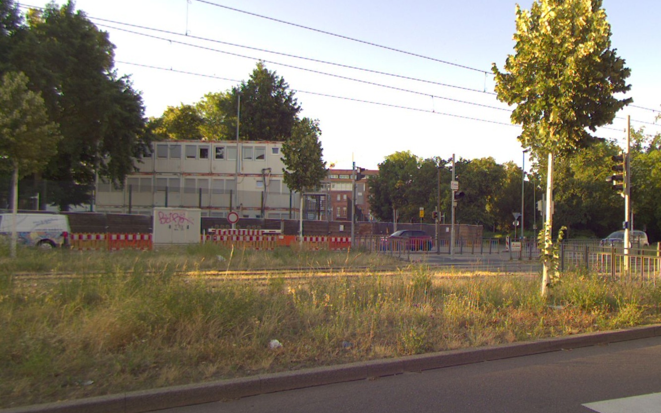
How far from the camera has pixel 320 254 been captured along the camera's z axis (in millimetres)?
19128

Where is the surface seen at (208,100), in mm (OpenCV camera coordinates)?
(-16058, -13582, 68479)

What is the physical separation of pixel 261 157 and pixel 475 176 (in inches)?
875

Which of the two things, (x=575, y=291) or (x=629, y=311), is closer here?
(x=629, y=311)

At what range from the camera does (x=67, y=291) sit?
26.2 feet

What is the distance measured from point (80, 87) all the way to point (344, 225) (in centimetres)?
2076

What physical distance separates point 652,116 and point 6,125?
252 feet

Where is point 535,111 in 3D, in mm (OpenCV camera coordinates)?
(4008, -1787, 9232)

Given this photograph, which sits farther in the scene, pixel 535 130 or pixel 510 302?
pixel 535 130

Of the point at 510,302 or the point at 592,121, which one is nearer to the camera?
the point at 510,302

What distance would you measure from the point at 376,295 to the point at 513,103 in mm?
4327

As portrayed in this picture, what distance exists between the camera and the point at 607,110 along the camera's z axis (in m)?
8.00

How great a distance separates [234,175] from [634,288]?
3894 cm

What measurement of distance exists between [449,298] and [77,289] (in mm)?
5773

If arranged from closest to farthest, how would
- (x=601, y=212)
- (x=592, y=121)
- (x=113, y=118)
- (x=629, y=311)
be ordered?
(x=629, y=311), (x=592, y=121), (x=113, y=118), (x=601, y=212)

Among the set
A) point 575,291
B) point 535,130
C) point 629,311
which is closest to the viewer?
point 629,311

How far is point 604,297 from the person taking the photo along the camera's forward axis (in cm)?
793

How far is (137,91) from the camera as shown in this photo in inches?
1587

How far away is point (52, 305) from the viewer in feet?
24.2

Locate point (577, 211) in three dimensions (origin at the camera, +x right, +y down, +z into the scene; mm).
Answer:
(31345, 645, 58895)

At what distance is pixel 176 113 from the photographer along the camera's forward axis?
66522 mm

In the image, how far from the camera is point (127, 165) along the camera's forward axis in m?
39.5

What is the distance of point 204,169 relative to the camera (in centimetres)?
4455
